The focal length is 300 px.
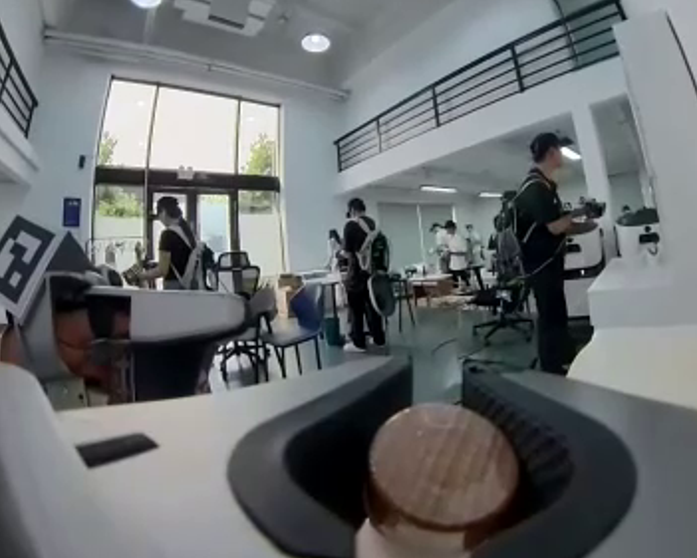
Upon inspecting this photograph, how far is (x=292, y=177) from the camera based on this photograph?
246.31 inches

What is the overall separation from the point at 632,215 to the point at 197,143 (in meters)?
6.770

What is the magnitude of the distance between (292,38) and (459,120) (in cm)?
445.1

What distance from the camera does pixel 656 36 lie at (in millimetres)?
505

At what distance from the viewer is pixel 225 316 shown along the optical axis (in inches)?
7.98

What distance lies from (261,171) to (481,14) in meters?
5.129

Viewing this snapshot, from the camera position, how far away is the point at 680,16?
1.111ft

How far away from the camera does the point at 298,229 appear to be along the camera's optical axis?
6.430 m

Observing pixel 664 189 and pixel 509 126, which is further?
pixel 509 126

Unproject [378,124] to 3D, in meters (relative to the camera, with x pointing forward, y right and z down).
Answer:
(5.321, 0.472, -2.985)

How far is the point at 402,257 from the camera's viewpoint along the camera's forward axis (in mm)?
6846

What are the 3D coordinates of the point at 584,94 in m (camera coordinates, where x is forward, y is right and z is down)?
(2.134, 2.489, -1.931)

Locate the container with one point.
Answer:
[443,467]

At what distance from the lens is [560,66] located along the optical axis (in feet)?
7.752

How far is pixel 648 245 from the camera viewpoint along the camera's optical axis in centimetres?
155.8

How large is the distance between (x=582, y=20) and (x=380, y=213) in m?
5.376

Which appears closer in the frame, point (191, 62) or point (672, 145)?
point (672, 145)
